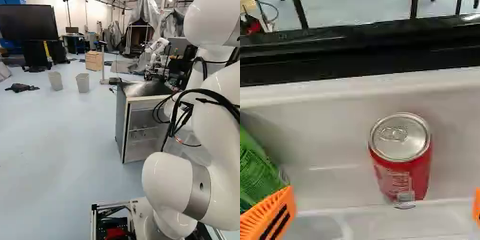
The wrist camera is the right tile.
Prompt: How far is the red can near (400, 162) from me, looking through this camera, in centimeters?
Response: Estimated at 18.2cm.

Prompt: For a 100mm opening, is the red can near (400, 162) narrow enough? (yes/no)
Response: Yes

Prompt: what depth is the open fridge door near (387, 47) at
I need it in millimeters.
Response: It's roughly 163mm from the lens.

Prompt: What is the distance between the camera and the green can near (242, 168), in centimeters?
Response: 19.9cm from the camera.

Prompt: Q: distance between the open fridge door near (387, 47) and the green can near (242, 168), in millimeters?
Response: Straight line: 161mm.

